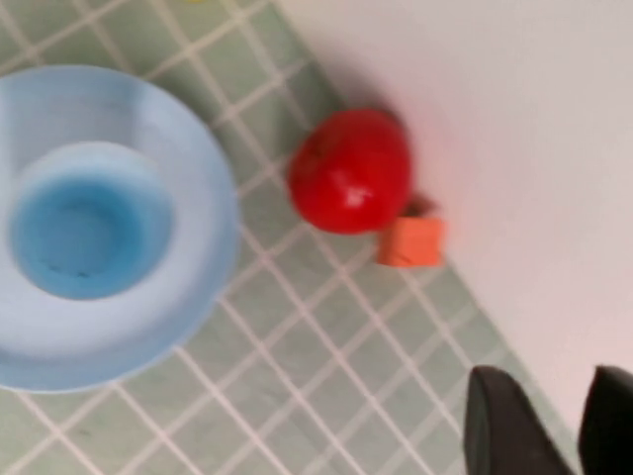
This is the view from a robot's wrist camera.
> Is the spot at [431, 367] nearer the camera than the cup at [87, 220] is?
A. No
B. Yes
A.
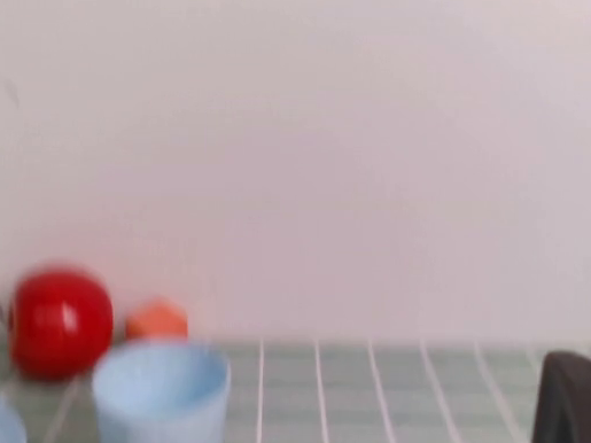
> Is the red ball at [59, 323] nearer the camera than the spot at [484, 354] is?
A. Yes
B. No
A.
